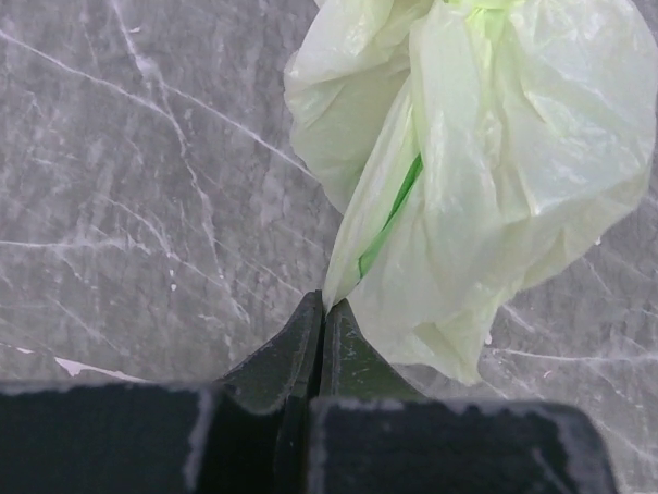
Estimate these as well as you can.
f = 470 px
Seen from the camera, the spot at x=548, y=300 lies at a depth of 324mm.
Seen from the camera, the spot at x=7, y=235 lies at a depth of 359mm.
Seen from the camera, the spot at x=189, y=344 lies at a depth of 338mm.
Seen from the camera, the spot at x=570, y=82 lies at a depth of 138mm.
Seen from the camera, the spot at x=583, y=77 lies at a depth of 138mm.
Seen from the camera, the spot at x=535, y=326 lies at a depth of 322mm.
